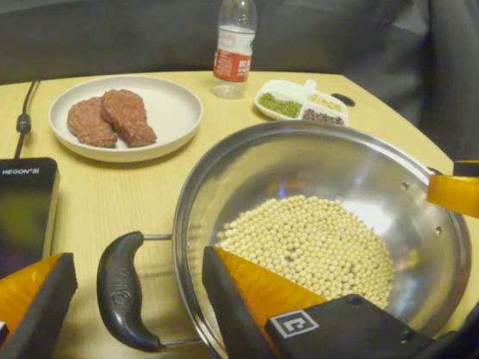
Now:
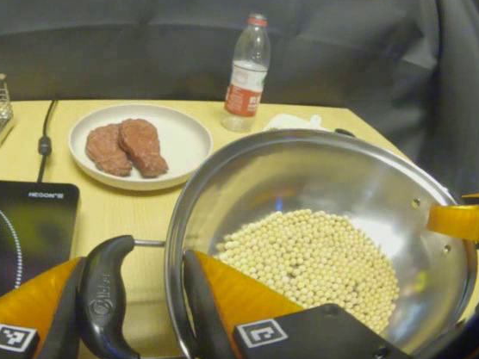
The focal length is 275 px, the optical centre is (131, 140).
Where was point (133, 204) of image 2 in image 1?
[119, 177]
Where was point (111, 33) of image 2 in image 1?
[89, 8]
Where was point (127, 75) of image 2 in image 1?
[109, 50]
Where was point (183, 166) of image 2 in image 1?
[172, 134]
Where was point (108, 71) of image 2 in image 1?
[90, 48]
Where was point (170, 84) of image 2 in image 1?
[154, 57]
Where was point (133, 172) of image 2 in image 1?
[118, 143]
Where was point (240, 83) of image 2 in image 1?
[228, 46]
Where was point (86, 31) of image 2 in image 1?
[63, 8]
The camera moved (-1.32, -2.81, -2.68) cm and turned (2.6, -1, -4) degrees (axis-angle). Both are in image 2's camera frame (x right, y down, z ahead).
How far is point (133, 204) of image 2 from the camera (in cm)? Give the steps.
Match in image 1: (119, 177)
Lens distortion: too large to triangulate
Estimated depth ≈ 32.5 cm
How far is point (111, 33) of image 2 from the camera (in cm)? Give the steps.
Match in image 1: (89, 8)
Lens distortion: too large to triangulate
Estimated depth ≈ 49.8 cm
